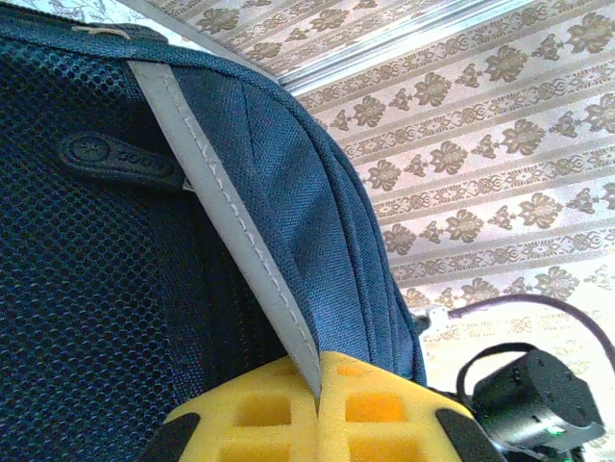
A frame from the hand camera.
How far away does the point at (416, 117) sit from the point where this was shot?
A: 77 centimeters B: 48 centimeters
A

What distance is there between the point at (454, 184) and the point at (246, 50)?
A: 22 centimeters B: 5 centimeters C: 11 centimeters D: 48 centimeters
D

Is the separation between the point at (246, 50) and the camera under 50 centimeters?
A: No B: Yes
A

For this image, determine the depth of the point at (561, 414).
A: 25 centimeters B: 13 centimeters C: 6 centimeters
A

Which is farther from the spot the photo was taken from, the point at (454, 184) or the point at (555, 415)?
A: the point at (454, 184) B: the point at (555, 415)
A

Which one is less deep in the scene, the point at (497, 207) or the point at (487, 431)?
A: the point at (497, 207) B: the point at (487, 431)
B

